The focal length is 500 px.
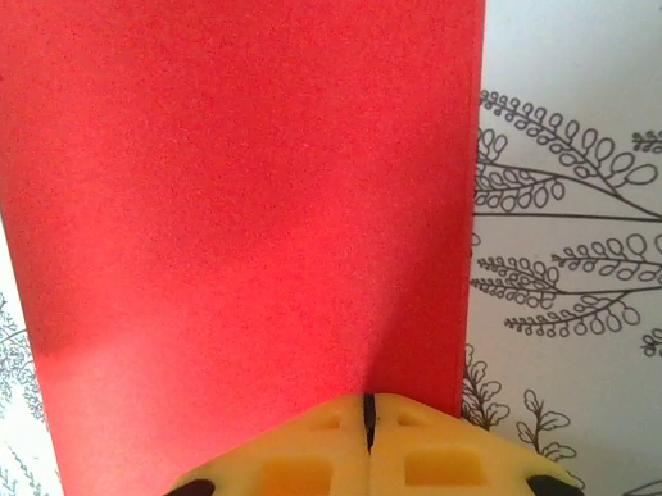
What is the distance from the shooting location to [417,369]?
0.085 meters

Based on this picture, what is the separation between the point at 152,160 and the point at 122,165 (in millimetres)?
10

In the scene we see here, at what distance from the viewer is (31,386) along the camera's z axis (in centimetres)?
19.3

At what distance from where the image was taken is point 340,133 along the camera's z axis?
0.258 feet

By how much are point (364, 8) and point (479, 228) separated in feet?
0.118

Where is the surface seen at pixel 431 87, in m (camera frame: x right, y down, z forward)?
(0.014, -0.023, 0.069)

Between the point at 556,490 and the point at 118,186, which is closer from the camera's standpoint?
the point at 556,490

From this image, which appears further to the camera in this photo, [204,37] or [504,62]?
[204,37]

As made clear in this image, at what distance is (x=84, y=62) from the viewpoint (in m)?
0.105

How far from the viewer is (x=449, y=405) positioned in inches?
3.32

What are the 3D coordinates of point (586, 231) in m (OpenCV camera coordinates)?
(0.034, -0.002, 0.064)

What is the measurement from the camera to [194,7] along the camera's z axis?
0.086m

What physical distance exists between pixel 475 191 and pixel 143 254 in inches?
3.04

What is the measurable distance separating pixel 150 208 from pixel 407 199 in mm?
59

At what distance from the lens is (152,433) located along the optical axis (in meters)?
0.142

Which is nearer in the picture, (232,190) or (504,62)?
(504,62)

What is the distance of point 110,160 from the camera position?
11.1 centimetres

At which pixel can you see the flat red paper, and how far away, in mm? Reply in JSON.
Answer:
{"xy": [244, 153], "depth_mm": 90}
